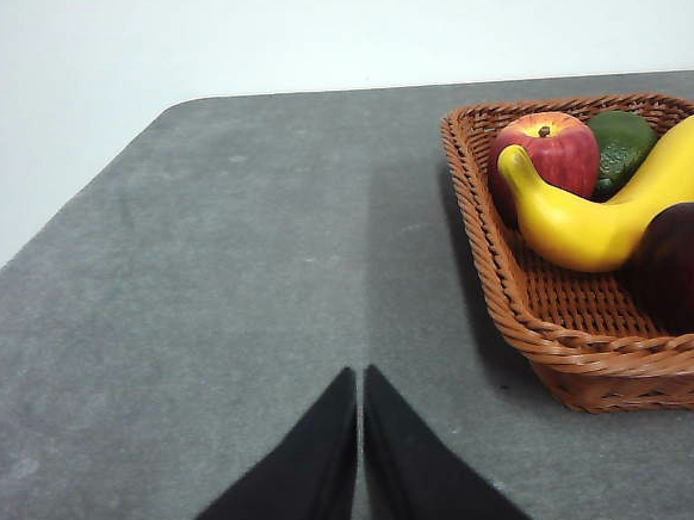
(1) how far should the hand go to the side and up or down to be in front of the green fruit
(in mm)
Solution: right 180, then up 14
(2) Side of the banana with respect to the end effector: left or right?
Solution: right
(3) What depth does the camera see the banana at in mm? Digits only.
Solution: 289
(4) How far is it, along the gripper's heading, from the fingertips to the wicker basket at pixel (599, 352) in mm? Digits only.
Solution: 74
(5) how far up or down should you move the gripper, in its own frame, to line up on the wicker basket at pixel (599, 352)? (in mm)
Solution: down 37
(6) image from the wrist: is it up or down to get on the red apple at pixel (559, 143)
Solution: up
